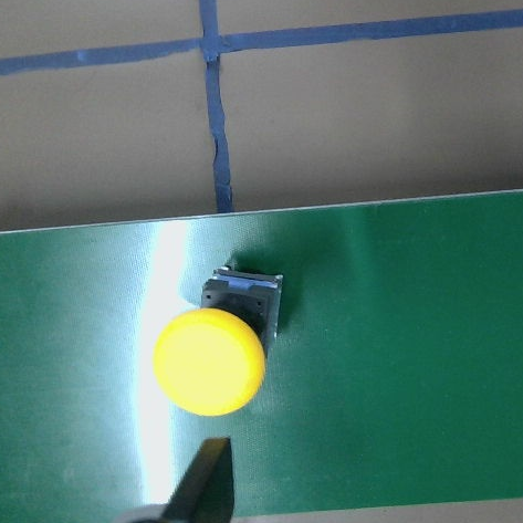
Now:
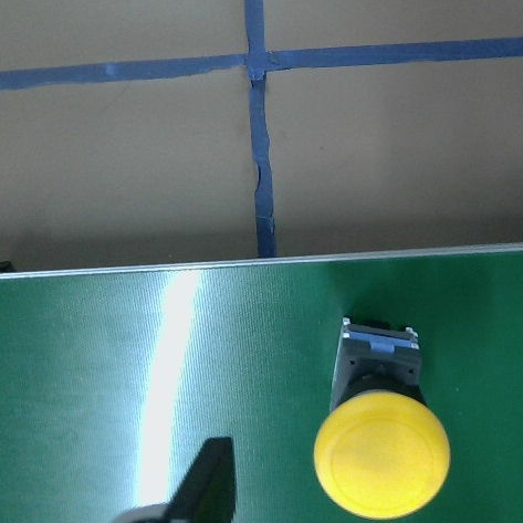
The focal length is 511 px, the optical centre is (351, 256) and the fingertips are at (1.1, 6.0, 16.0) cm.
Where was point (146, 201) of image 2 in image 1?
[116, 173]
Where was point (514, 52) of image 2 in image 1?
[442, 29]
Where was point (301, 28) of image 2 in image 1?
[249, 13]
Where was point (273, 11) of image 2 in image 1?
out of view
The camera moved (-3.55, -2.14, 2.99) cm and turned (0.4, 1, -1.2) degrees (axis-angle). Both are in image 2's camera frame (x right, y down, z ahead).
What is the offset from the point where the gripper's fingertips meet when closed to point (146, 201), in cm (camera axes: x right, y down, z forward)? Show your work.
In image 1: (116, 173)
Lens distortion: small
Corrected for the turn = (116, 173) rotated by (-0.4, -1, 1.2) degrees = (107, 171)
Disparity in x = 107 - 146 = -39 px
Pixels from centre = 107 - 351 = -244 px
Depth = (focal length * move right - pixels from centre * move ahead) / disparity = (511 * (-3.55) - (-244) * 2.99) / (-39) = (-1814.05 - (-729.56)) / (-39) = -1084.49 / (-39) = 27.8 cm
Right of the camera = (x - centre x) * depth / focal length = (146 - 351) * 27.8 / 511 = -11.2 cm
Down from the camera = (y - centre y) * depth / focal length = (201 - 256) * 27.8 / 511 = -3.0 cm
From the fingertips = (right, down, depth) - fingertips = (-11.2, -3.0, 27.8) - (1.1, 6.0, 16.0) = (-12.3, -9.0, 11.8) cm
Is that point where the fingertips would close? no
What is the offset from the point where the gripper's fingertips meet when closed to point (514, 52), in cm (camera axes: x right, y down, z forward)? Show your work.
In image 1: (442, 29)
Lens distortion: small
Corrected for the turn = (442, 29) rotated by (-0.4, -1, 1.2) degrees = (437, 36)
Disparity in x = 437 - 514 = -77 px
Pixels from centre = 437 - 351 = 86 px
Depth = (focal length * move right - pixels from centre * move ahead) / disparity = (511 * (-3.55) - 86 * 2.99) / (-77) = (-1814.05 - 257.14) / (-77) = -2071.19 / (-77) = 26.9 cm
Right of the camera = (x - centre x) * depth / focal length = (514 - 351) * 26.9 / 511 = 8.6 cm
Down from the camera = (y - centre y) * depth / focal length = (52 - 256) * 26.9 / 511 = -10.7 cm
From the fingertips = (right, down, depth) - fingertips = (8.6, -10.7, 26.9) - (1.1, 6.0, 16.0) = (7.5, -16.7, 10.9) cm
Is that point where the fingertips would close? no
